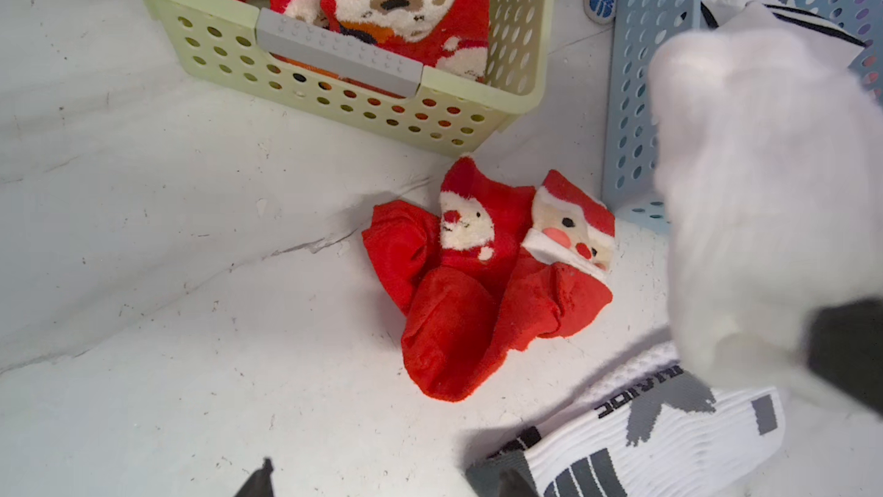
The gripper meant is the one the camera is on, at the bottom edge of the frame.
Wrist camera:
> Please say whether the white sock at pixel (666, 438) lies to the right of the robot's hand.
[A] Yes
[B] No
[A] Yes
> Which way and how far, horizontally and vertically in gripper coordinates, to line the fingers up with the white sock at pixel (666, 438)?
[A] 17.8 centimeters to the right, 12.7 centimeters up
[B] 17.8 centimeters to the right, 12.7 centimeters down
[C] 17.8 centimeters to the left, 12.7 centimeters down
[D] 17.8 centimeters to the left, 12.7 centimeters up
[B] 17.8 centimeters to the right, 12.7 centimeters down
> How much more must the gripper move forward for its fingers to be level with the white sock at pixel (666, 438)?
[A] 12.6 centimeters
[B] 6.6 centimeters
[A] 12.6 centimeters
